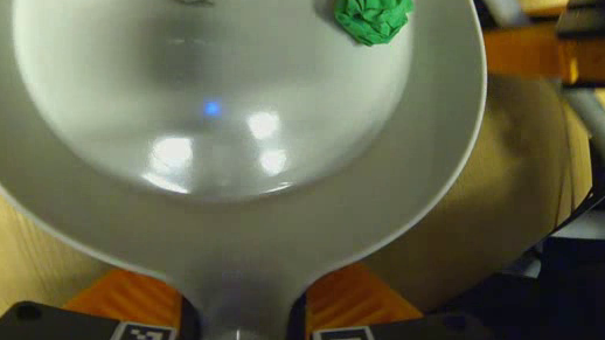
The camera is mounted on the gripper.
Which sits in front relative to the camera, the surface at column 20, row 172 or the surface at column 266, row 131?

surface at column 20, row 172

Need depth of the dustpan at pixel column 217, row 122 from the camera. Answer in cm. Number only.

15.6

how far is the surface at column 275, row 84 from the dustpan at pixel column 217, row 122 in real life
Answer in cm. Number only.

3.2

The surface at column 195, row 168 and the surface at column 105, row 234: which is further from the camera?

surface at column 195, row 168

Report the depth value at the surface at column 7, row 40. Answer in cm. Number only.

10.9

what is distance of the surface at column 275, row 84 to the camera
Answer in cm. Number only.

16.1

From where this photo was taken, how far away is the surface at column 129, row 68 in cm? Number only.

13.8

